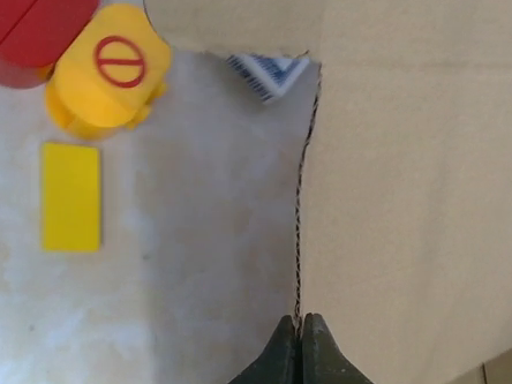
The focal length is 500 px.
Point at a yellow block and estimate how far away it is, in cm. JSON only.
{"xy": [69, 163], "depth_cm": 23.3}
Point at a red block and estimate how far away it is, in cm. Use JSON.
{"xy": [24, 19], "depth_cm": 20.6}
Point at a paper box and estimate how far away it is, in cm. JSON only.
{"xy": [497, 114], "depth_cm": 22.6}
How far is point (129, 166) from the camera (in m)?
0.262
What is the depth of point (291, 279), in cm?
32.0
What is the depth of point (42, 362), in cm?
23.6
